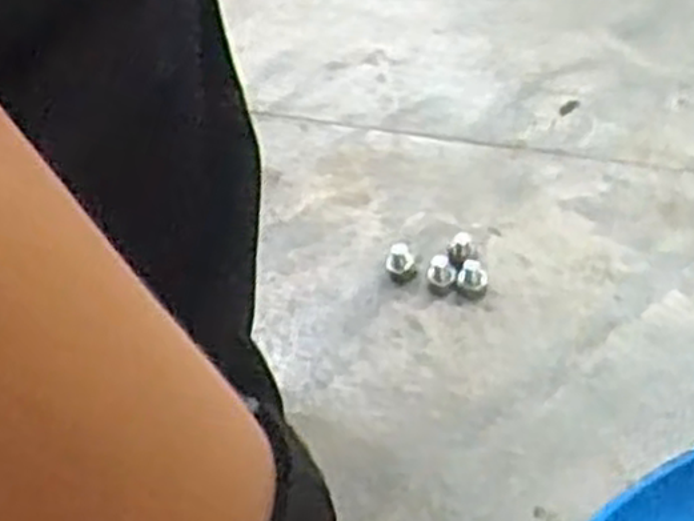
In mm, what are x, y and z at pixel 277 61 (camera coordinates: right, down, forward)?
(-42, -122, 610)

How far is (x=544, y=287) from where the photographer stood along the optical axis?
462 millimetres

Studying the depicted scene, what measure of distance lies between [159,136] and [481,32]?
0.302 meters

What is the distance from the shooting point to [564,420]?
0.415 metres

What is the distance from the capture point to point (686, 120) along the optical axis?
525mm

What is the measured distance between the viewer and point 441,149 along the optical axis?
0.539 m

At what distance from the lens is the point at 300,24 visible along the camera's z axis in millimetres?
634

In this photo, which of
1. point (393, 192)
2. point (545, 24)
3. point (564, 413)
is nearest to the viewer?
point (564, 413)

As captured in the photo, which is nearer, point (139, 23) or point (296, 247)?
point (139, 23)

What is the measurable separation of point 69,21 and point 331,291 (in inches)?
8.24

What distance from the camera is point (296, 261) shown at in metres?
0.503

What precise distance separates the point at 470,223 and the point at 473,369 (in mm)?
88

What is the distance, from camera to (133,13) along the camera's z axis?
325 millimetres

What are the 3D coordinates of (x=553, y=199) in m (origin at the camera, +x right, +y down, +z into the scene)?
(0.105, -0.031, 0.498)

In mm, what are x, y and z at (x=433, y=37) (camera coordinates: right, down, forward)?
(53, -138, 608)

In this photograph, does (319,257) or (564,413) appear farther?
(319,257)

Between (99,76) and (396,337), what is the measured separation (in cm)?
18.7

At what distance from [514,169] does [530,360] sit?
12.5 cm

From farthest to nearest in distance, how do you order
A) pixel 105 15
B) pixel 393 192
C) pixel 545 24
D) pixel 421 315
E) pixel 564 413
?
pixel 545 24
pixel 393 192
pixel 421 315
pixel 564 413
pixel 105 15

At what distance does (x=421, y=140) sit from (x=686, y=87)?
15.2 centimetres

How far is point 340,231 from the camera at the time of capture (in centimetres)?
51.1

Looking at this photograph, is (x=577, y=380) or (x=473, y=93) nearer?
(x=577, y=380)

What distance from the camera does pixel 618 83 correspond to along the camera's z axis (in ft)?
1.792
